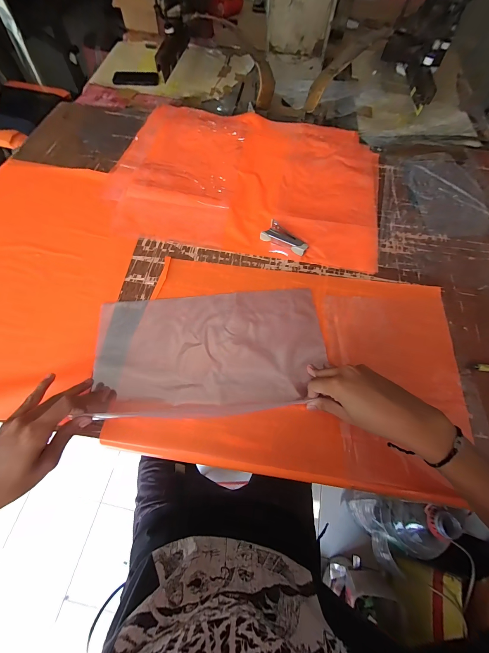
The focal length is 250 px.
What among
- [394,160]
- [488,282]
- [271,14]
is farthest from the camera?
[271,14]

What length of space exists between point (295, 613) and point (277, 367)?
0.286 m

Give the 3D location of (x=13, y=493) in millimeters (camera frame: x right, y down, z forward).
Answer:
(-238, 172, 256)

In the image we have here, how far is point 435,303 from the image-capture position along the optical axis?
44.5cm

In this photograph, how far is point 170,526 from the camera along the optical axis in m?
0.489

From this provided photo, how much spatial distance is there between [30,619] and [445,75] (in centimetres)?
244.4

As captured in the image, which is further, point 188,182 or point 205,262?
point 188,182

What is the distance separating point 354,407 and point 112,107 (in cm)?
94.4

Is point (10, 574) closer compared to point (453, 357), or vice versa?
point (453, 357)

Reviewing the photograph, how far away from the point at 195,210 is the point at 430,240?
483 millimetres

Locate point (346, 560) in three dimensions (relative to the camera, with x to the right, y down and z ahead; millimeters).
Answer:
(398, 915, 964)

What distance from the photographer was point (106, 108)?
2.266ft

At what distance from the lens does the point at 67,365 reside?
419 millimetres

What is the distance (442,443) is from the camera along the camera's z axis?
24.9 centimetres

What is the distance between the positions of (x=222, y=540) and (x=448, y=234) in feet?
2.369

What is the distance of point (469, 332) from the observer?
0.427 meters

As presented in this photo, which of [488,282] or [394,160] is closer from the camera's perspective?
[488,282]

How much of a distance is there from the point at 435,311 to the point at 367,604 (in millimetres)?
891

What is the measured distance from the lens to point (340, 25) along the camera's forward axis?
947mm

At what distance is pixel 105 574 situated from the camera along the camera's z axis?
99.8 centimetres

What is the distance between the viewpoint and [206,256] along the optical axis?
47.7cm

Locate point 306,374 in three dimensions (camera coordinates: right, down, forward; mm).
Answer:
(94, 74, 379)

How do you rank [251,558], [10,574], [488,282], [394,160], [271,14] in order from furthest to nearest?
[10,574], [271,14], [394,160], [488,282], [251,558]
